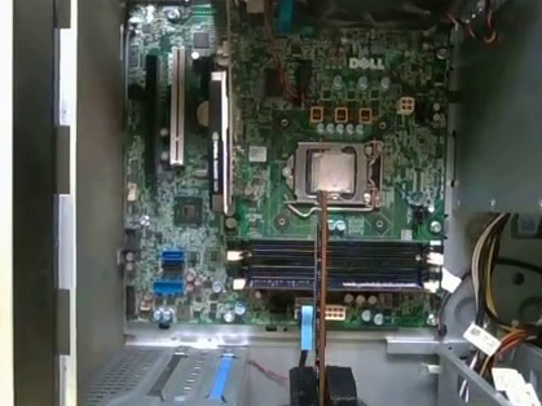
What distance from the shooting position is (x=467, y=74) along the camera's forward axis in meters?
0.380

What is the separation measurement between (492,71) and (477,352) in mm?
203

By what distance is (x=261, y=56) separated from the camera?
0.394m

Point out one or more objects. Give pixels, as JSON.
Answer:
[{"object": "memory stick", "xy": [320, 278]}]

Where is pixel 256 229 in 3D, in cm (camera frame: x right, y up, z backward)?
(-1.1, -2.1, -39.3)

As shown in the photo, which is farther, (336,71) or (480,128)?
(336,71)

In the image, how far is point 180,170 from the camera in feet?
1.287

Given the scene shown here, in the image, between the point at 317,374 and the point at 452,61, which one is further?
the point at 452,61

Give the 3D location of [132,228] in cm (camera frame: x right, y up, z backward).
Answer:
(-10.4, -1.9, -38.6)

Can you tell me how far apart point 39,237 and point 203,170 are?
0.168m

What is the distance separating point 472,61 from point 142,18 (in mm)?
245

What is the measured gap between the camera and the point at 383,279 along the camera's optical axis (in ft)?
1.251

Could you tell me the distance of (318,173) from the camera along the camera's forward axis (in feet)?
1.273

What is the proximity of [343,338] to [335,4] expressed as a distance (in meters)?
0.249

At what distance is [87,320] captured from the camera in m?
0.315

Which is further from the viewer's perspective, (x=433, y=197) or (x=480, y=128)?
(x=433, y=197)

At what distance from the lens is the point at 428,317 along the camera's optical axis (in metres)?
0.393

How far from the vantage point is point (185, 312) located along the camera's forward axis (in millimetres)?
392
